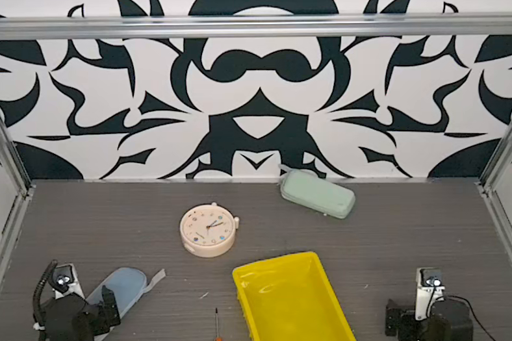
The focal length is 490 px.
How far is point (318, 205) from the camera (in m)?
1.17
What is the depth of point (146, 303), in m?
1.02
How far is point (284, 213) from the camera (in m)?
1.17
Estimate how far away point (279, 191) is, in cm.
119.7
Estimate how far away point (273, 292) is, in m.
1.03
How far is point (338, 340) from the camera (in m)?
0.89
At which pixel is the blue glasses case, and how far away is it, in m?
(128, 284), 1.018 m
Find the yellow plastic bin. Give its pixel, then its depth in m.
(300, 330), 0.987 m
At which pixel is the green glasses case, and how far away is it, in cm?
(303, 188), 119.3 cm
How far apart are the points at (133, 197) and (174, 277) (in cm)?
27.5
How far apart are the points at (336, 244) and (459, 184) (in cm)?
38.7
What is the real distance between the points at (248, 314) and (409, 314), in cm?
28.7
